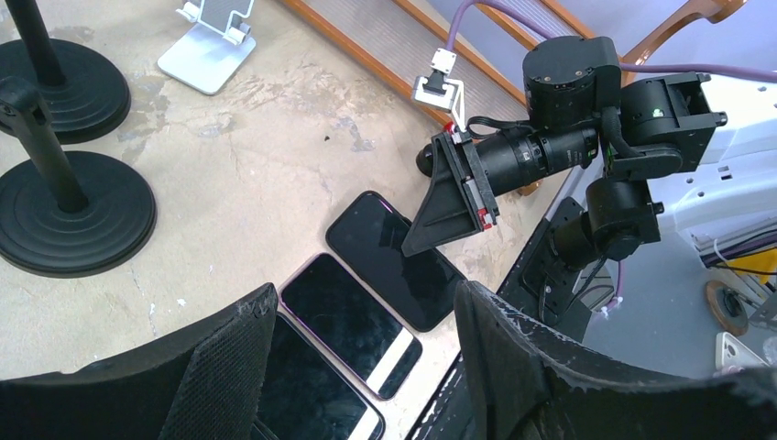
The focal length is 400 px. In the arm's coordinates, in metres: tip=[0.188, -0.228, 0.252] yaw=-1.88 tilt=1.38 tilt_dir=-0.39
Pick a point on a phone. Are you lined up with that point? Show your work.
Phone: at (324, 297)
Spot straight below the gripper: (277, 380)
Offset right in the picture ≈ 0.034 m
Offset up in the picture ≈ 0.078 m
Picture right, in the arm's axes = (cos(yaw), sin(yaw)) = (cos(-1.88), sin(-1.88)) = (-0.304, -0.953)
Picture up, in the arm's axes = (-sin(yaw), cos(yaw)) = (0.953, -0.304)
Move = offset right × picture right + offset up × picture up = 0.034 × (-0.304, -0.953) + 0.078 × (0.953, -0.304) = (0.064, -0.056) m
New position = tip + move = (0.188, -0.228) + (0.064, -0.056) = (0.252, -0.284) m
Distance to move = √(0.064² + (-0.056)²) = 0.085 m
Lined up (within 0.02 m)? 0.085 ≥ 0.02, so no
